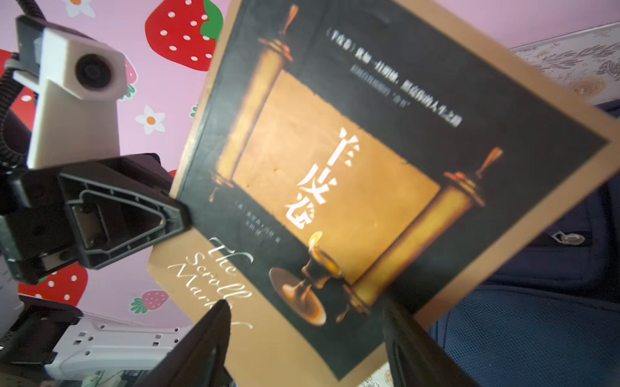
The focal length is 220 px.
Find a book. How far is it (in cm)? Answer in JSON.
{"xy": [386, 153], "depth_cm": 8.5}
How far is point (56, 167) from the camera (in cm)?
11.4
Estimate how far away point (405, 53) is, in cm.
7.5
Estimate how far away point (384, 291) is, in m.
0.096
